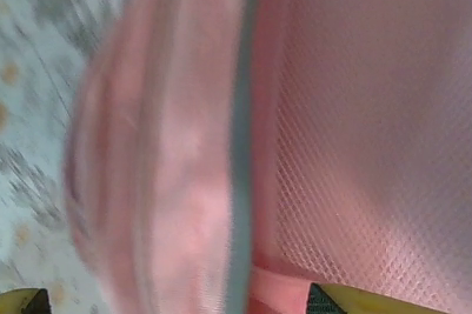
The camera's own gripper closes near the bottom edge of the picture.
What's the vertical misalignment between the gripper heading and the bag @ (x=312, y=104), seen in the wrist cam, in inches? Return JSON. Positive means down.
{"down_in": -0.8}
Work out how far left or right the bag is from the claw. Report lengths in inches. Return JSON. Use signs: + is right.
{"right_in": 1.7}
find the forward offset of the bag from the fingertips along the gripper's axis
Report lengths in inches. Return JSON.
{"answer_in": 2.5}
